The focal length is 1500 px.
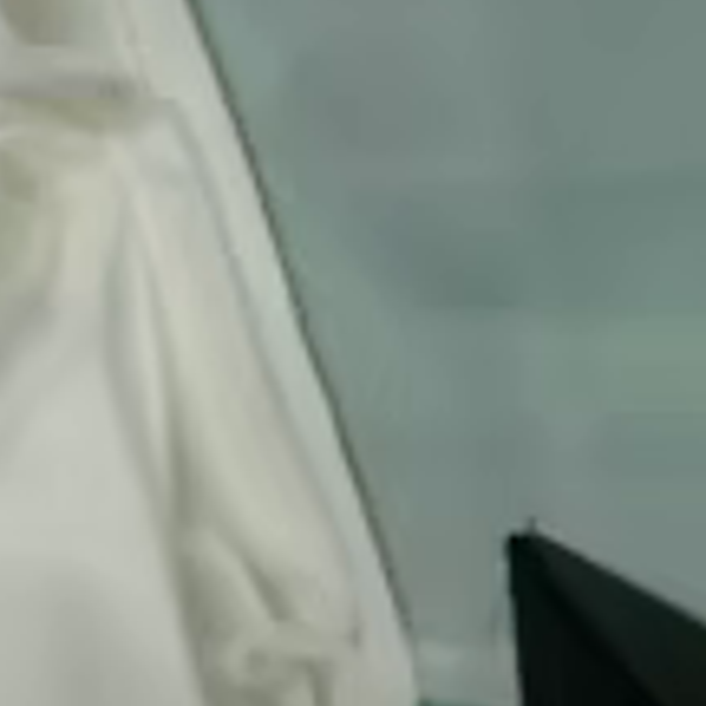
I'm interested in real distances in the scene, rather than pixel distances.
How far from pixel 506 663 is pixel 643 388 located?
0.189ft

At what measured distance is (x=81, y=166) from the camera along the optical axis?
0.21 m

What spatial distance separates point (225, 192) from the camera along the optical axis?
202 mm

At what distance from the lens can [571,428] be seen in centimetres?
19.8

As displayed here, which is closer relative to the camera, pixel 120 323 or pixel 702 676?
pixel 702 676

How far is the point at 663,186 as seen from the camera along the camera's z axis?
0.569ft

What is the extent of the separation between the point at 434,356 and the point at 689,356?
3.4 cm

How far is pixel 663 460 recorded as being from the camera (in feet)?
0.64

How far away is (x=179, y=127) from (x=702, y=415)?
7.6 cm

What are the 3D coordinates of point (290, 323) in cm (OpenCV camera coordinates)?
(-0.9, -0.4, 20.9)

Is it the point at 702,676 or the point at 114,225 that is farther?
the point at 114,225

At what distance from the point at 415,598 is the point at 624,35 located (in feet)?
0.32

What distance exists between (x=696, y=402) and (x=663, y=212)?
2.6 centimetres

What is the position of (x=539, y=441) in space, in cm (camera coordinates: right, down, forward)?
(2.4, 1.2, 20.2)

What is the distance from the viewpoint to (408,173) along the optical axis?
187 mm

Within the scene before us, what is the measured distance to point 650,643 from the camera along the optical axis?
0.532 feet

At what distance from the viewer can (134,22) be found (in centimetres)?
19.2

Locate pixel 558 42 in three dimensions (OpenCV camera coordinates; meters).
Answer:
(0.023, -0.035, 0.169)

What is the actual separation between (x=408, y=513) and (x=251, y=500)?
2.5 cm

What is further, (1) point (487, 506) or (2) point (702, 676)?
(1) point (487, 506)

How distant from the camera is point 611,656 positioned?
0.16 m
